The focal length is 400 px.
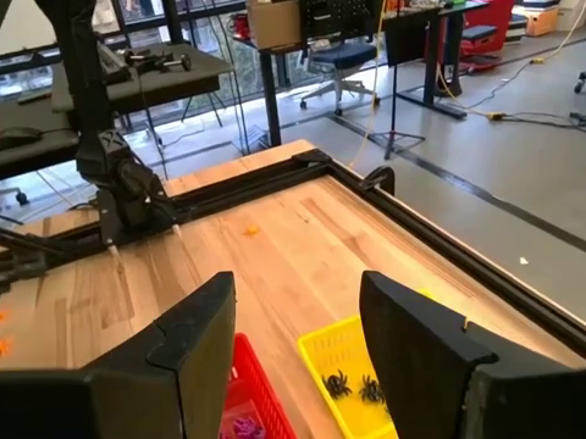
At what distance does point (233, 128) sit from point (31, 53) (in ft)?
5.014

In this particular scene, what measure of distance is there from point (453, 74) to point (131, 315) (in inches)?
144.77

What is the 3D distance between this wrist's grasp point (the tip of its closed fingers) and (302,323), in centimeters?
38.5

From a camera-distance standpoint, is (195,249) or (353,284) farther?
(195,249)

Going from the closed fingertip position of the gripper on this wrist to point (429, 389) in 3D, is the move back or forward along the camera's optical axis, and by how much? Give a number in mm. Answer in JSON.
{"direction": "back", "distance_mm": 38}

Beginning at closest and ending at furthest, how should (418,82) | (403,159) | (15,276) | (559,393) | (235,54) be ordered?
(559,393) < (15,276) < (403,159) < (235,54) < (418,82)

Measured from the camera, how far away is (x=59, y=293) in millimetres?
559

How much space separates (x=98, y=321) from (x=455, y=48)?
3.633 m

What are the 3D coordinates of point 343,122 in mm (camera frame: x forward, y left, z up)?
(3226, -402, 784)

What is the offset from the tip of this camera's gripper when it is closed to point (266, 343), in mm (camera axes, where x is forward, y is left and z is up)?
(349, 34, -125)

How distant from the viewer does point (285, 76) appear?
3560 millimetres

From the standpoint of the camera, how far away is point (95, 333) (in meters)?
0.491

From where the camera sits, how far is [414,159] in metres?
2.641

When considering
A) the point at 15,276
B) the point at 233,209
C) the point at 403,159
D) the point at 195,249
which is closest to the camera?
the point at 15,276

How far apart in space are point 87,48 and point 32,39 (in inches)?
105.55

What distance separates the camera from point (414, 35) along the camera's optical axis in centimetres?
329.5

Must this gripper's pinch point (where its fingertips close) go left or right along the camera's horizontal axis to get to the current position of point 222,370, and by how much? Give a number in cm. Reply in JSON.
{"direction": "left", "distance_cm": 1.8}

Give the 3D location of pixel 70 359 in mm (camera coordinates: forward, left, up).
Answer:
(460, 270, -170)

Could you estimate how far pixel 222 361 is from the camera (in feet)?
0.272

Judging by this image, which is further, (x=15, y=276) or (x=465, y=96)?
(x=465, y=96)

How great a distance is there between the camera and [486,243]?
189.4cm

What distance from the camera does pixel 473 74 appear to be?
3951mm

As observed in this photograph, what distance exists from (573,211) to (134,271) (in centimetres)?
217.5

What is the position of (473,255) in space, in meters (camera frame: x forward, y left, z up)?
(0.530, -0.233, -0.047)

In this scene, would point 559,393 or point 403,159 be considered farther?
point 403,159

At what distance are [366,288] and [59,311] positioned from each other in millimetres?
560

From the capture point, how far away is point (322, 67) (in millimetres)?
3352
